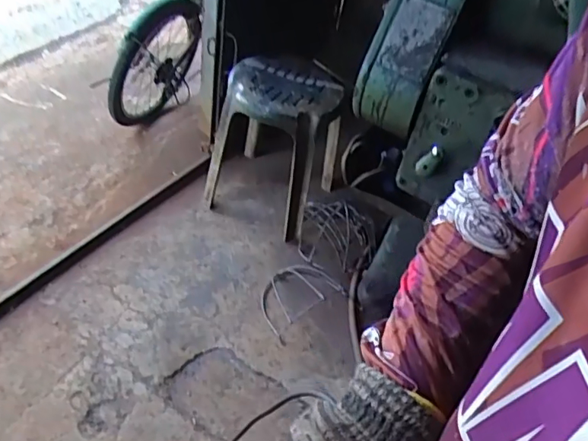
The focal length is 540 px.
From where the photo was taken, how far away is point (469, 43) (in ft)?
3.338

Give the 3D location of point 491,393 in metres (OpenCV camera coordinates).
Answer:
(0.096, 0.084, 0.260)

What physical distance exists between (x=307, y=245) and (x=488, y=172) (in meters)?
1.269

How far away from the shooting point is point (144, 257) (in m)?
1.546

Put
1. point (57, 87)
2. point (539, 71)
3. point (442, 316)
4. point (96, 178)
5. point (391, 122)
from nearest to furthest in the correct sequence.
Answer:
point (442, 316) < point (539, 71) < point (391, 122) < point (96, 178) < point (57, 87)

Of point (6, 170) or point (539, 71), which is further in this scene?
point (6, 170)

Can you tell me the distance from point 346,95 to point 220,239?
567mm

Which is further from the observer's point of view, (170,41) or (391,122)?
(170,41)

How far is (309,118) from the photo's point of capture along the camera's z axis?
1444 mm

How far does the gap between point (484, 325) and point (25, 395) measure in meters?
1.213

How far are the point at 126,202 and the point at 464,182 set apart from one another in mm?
1470

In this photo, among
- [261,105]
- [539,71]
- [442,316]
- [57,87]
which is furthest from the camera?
[57,87]

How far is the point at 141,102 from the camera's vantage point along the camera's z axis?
1.951 metres

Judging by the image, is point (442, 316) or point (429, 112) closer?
point (442, 316)

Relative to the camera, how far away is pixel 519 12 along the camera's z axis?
1.001 m

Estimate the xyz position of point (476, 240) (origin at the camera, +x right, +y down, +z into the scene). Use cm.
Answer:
(12.6, 1.4, 36.9)

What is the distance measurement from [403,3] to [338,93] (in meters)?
0.459

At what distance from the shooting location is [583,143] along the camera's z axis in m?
0.257

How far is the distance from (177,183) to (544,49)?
1.120 metres

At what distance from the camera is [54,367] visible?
129.9cm

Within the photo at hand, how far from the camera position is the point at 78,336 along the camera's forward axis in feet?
4.402

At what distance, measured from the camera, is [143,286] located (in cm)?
148.5

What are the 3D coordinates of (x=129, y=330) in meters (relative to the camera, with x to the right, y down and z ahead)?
(-0.424, 0.284, 1.384)
